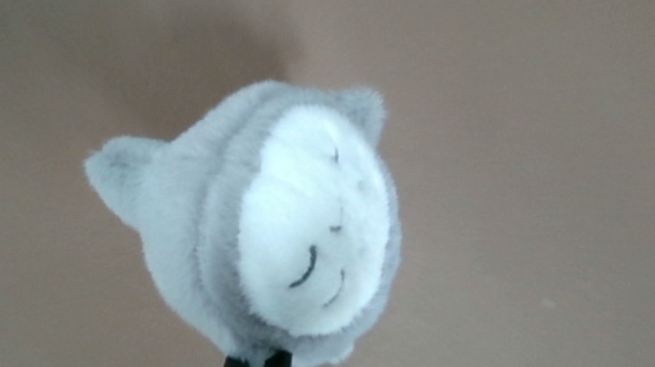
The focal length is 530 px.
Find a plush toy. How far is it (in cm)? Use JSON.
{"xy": [265, 212], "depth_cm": 13.3}
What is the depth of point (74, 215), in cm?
25.3
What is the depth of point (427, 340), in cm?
30.4
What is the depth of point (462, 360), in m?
0.312
